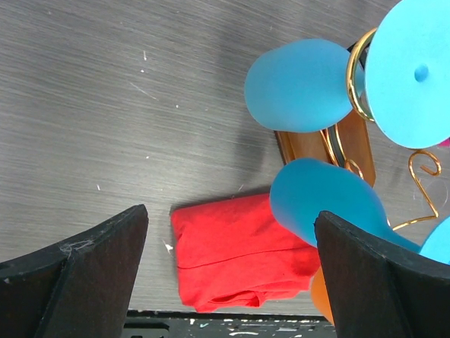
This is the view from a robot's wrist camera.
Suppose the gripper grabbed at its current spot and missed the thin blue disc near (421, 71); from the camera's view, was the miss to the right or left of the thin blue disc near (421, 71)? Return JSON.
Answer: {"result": "left"}
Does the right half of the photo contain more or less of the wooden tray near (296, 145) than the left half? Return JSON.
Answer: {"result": "more"}
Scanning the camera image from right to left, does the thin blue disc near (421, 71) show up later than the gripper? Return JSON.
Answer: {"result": "no"}
